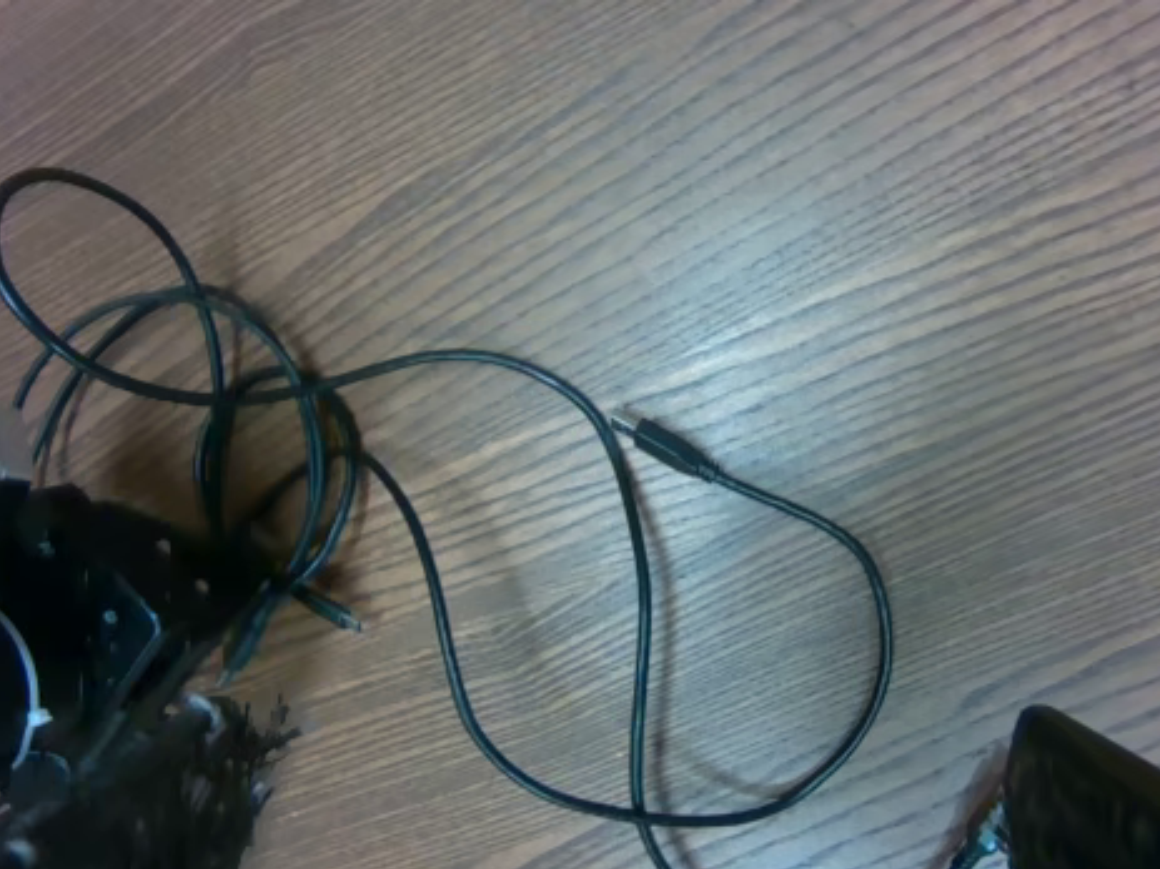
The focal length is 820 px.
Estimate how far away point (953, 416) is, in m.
0.312
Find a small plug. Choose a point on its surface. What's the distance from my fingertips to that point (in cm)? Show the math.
Where the fingertips would meet: at (642, 745), depth ≈ 9.5 cm
Small plug: at (660, 442), depth ≈ 33.0 cm
Forward = object depth − fingertip depth = 33.0 − 9.5 = 23.5 cm
Right of the fingertips ≈ 0.7 cm
Down from the fingertips ≈ -3.7 cm
Straight-line distance = √(forward² + right² + down²) = √(23.5² + 0.7² + (-3.7)²) = 23.8 cm
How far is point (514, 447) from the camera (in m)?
0.347
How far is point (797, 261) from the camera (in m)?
0.322
